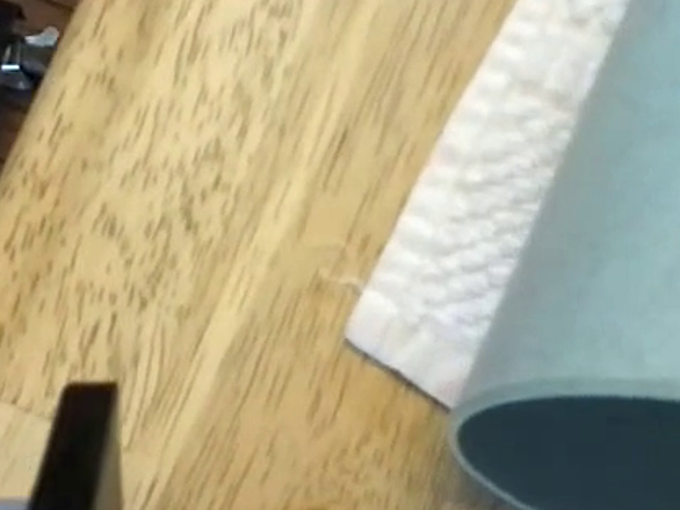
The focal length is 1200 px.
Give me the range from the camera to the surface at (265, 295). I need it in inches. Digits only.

8.8

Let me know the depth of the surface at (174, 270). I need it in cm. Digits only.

22.1

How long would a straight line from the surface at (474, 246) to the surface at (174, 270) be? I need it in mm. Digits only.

56

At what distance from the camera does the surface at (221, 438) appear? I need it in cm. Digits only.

21.7

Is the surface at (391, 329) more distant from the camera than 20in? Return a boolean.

False

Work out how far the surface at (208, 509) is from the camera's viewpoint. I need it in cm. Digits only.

21.4

